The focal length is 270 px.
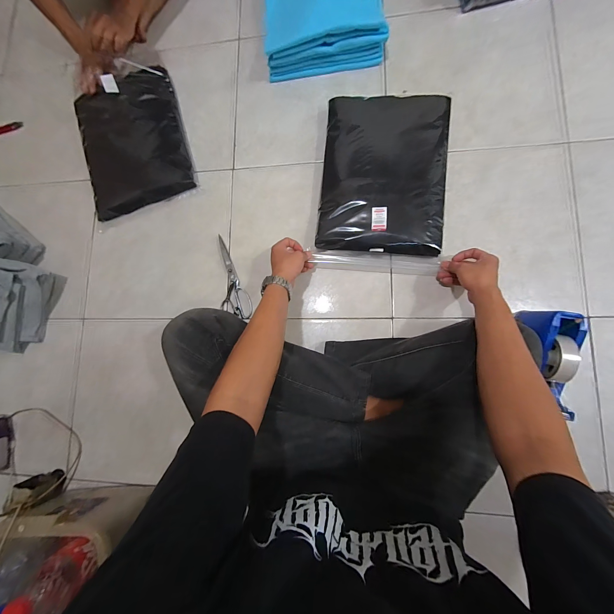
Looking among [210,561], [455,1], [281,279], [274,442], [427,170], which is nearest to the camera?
[210,561]

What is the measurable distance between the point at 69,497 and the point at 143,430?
0.188 m

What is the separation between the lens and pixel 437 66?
657mm

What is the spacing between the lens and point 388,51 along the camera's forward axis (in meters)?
0.675

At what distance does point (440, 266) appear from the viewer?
584 mm

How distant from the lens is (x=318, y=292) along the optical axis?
0.634 m

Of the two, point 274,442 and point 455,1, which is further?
point 455,1

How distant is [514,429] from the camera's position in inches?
13.05

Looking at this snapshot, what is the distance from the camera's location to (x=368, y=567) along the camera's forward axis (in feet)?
0.860

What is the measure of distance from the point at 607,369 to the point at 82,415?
3.828 feet

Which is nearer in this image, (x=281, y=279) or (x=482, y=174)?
(x=281, y=279)

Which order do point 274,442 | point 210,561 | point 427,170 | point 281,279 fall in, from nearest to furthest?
point 210,561 → point 274,442 → point 281,279 → point 427,170

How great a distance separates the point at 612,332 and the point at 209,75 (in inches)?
44.59

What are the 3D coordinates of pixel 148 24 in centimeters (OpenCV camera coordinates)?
(-43.1, -76.9, 72.9)

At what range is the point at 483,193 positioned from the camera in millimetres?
602

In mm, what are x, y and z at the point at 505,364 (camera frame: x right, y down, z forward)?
(279, 80, 376)

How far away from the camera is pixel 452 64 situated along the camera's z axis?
2.135ft

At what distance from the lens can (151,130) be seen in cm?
70.4

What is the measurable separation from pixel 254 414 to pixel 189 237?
0.520m

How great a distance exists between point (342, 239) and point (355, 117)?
28.8cm

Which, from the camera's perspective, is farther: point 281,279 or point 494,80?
point 494,80

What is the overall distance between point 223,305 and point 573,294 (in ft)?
2.512

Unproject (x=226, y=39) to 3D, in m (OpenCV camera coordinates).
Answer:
(-0.226, -0.748, 0.748)
